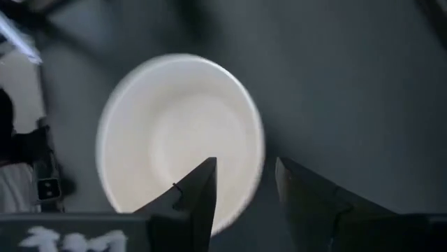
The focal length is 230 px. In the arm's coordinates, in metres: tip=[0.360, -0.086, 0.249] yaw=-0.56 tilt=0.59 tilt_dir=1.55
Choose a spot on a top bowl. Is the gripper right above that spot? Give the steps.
Top bowl: at (180, 136)
Spot straight below the gripper: (285, 159)
Error right in the image ≈ -0.125 m
Error up in the image ≈ 0.029 m
Image right, in the arm's axes = (cos(yaw), sin(yaw)) = (cos(-0.56), sin(-0.56)) = (0.847, -0.531)
Image up, in the arm's axes = (-sin(yaw), cos(yaw)) = (0.531, 0.847)
Move = error right × image right + error up × image up = -0.125 × (0.847, -0.531) + 0.029 × (0.531, 0.847) = (-0.090, 0.091) m
New position = tip + move = (0.360, -0.086) + (-0.090, 0.091) = (0.270, 0.005) m
Distance to move = √((-0.090)² + 0.091²) = 0.128 m
Lined up (within 0.02 m)? 0.128 ≥ 0.02, so no
